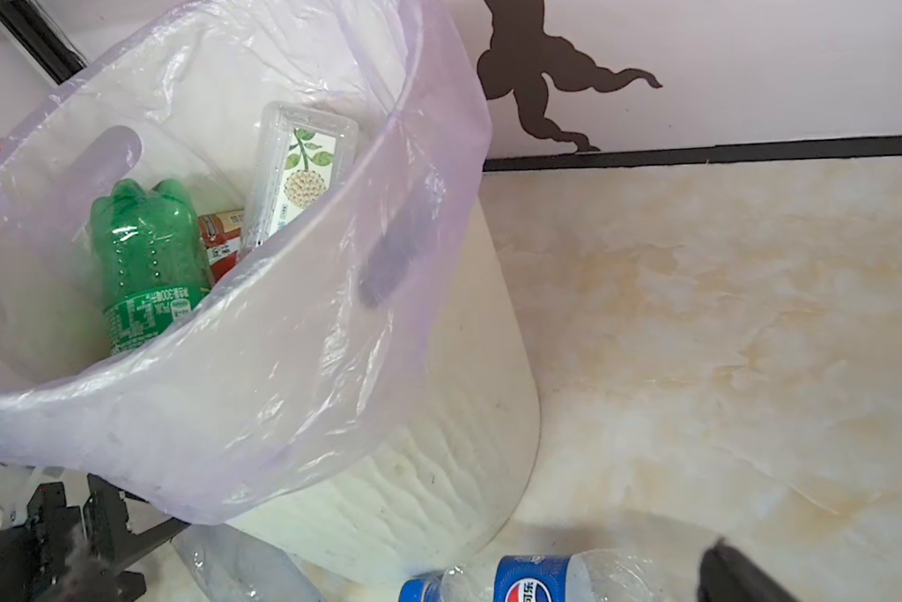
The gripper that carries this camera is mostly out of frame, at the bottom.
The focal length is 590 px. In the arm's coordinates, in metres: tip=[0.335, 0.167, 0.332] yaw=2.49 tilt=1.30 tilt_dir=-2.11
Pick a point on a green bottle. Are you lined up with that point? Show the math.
Green bottle: pixel (145, 236)
Spot straight below the gripper: below the image
Error right in the image ≈ -0.193 m
Error up in the image ≈ 0.227 m
Image right, in the arm's axes = (cos(yaw), sin(yaw)) = (cos(2.49), sin(2.49)) = (-0.795, 0.606)
Image up, in the arm's axes = (-sin(yaw), cos(yaw)) = (-0.606, -0.795)
Move = error right * image right + error up * image up = -0.193 * (-0.795, 0.606) + 0.227 * (-0.606, -0.795) = (0.016, -0.297) m
Goal = tip + move = (0.335, 0.167) + (0.016, -0.297) = (0.351, -0.130) m
Length of the move = sqrt(0.016^2 + (-0.297)^2) = 0.297 m
Lined up (within 0.02 m)? 0.297 >= 0.02, so no
